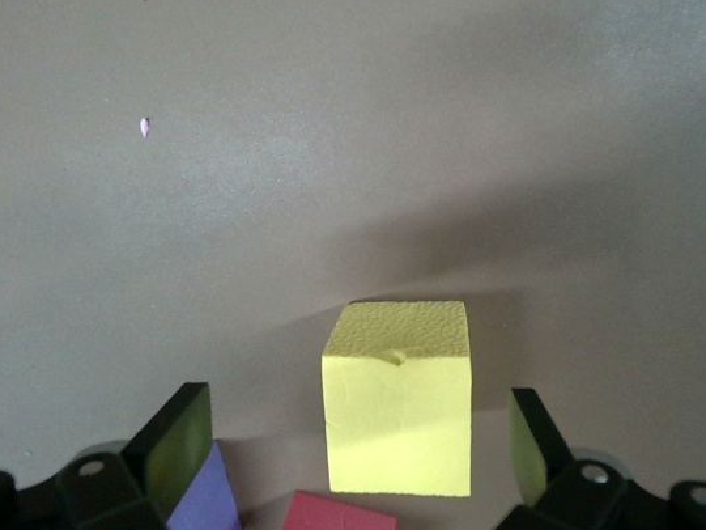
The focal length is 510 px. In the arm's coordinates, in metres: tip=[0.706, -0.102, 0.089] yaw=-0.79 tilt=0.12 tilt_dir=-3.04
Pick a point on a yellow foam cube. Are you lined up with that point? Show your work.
Yellow foam cube: at (395, 359)
Where the gripper would land: (373, 363)
Offset right in the image ≈ 0.008 m
Offset up in the image ≈ 0.001 m
Image right, in the arm's axes = (cos(yaw), sin(yaw)) = (cos(-0.79), sin(-0.79)) = (0.704, -0.710)
Image up, in the arm's axes = (-sin(yaw), cos(yaw)) = (0.710, 0.704)
Move = offset right · image right + offset up · image up = 0.008 · (0.704, -0.710) + 0.001 · (0.710, 0.704) = (0.006, -0.005) m
Target = tip + move = (0.706, -0.102) + (0.006, -0.005) = (0.712, -0.107) m
Length of the move = √(0.006² + (-0.005)²) = 0.008 m
Lined up (within 0.02 m)? 0.008 < 0.02, so yes
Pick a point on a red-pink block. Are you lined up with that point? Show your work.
Red-pink block: at (311, 511)
Where the gripper would land: (373, 363)
Offset right in the image ≈ -0.043 m
Offset up in the image ≈ -0.113 m
Image right, in the arm's axes = (cos(yaw), sin(yaw)) = (cos(-0.79), sin(-0.79)) = (0.704, -0.710)
Image up, in the arm's axes = (-sin(yaw), cos(yaw)) = (0.710, 0.704)
Move = offset right · image right + offset up · image up = -0.043 · (0.704, -0.710) + (-0.113) · (0.710, 0.704) = (-0.111, -0.049) m
Target = tip + move = (0.706, -0.102) + (-0.111, -0.049) = (0.595, -0.151) m
Length of the move = √((-0.111)² + (-0.049)²) = 0.121 m
Lined up (within 0.02 m)? 0.121 ≥ 0.02, so no
